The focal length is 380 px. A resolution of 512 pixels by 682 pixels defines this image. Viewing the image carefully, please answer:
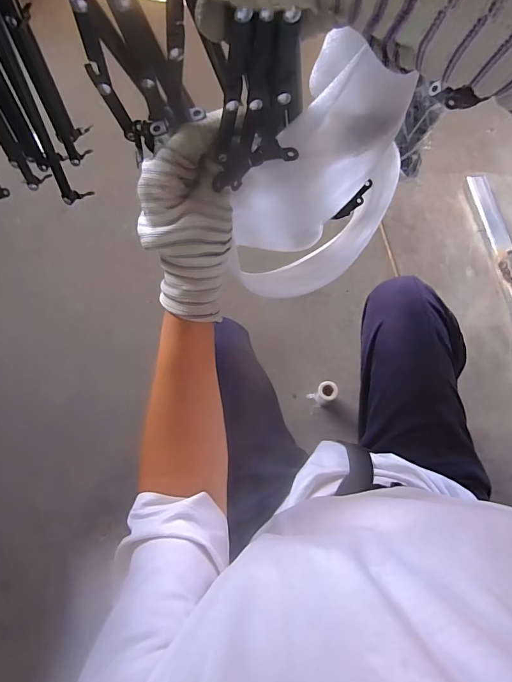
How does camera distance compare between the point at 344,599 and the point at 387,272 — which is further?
the point at 387,272

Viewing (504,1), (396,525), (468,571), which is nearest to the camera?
(504,1)

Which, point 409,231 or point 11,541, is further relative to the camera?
point 409,231

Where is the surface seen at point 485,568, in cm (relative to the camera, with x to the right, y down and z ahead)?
(12.3, 12.1, 19.9)

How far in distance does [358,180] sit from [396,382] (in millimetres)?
311

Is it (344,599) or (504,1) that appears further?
(344,599)

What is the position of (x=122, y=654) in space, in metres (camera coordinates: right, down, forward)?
(-0.069, 0.165, 0.213)

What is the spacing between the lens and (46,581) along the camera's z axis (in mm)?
883

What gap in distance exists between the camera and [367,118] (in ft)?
0.740

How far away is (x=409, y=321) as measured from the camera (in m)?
0.502

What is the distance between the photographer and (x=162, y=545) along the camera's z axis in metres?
0.278

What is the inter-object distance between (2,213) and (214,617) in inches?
44.02

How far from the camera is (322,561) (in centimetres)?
23.7

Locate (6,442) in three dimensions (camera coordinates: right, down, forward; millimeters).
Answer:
(-570, 232, 934)

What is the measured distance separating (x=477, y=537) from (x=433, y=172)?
1.089m

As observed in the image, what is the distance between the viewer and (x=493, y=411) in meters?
0.819

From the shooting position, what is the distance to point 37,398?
967mm

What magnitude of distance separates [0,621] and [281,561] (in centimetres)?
90.5

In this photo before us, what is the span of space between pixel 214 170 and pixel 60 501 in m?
0.942

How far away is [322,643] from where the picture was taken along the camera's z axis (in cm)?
18.5

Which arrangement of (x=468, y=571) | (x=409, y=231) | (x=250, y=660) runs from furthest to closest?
1. (x=409, y=231)
2. (x=468, y=571)
3. (x=250, y=660)

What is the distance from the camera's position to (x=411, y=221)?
1017 mm

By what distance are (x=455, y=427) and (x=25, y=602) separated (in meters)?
0.940
